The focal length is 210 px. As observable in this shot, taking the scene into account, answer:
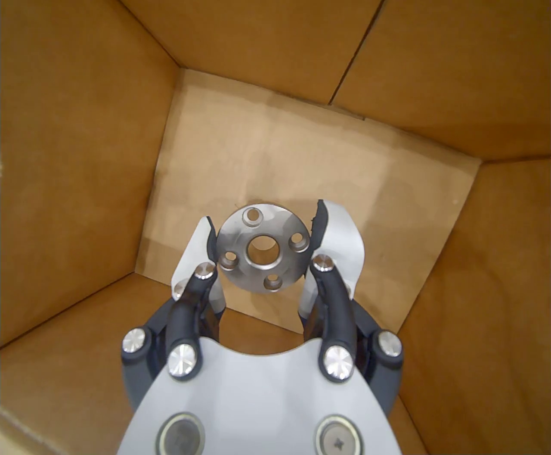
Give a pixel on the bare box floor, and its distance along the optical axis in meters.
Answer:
[301,164], 0.188 meters

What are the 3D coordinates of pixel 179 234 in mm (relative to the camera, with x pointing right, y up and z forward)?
(-90, -17, 216)

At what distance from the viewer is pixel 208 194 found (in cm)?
20.5

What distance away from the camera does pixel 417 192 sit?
0.177m

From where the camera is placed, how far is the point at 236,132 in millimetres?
194

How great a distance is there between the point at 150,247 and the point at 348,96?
23.7 cm

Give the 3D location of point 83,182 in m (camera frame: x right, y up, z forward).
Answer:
(-0.125, 0.024, 0.137)

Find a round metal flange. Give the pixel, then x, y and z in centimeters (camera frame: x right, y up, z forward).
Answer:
(235, 240), at (-1.6, -1.2, 11.2)

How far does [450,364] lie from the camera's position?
0.134 metres

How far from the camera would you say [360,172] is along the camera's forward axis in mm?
181

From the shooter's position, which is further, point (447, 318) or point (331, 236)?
point (447, 318)

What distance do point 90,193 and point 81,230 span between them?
0.093ft

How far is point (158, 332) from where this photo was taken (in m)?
0.072

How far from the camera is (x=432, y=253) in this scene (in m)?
0.183

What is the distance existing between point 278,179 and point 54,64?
0.161m

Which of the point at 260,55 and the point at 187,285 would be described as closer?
the point at 187,285

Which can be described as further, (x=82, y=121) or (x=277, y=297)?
(x=277, y=297)

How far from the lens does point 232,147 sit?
19.6cm

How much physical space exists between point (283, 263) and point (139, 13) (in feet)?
0.599
